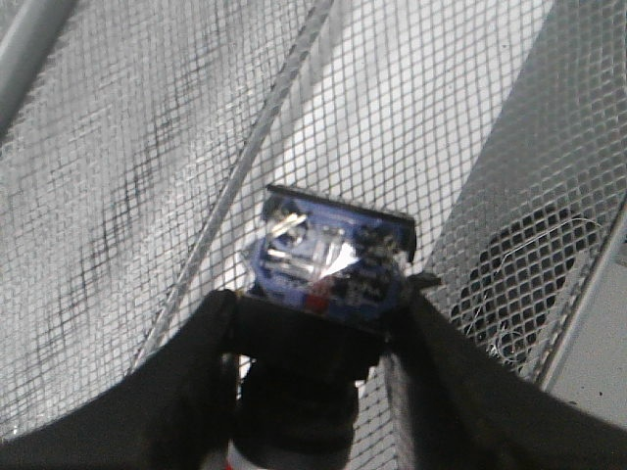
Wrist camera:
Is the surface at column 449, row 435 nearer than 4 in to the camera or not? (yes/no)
Yes
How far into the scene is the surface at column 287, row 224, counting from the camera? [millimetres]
104 mm
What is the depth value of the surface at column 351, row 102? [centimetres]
23 cm
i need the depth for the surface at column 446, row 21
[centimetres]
23 cm
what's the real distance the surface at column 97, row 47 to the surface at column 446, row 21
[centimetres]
17 cm
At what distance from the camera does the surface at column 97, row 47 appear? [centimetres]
23 cm
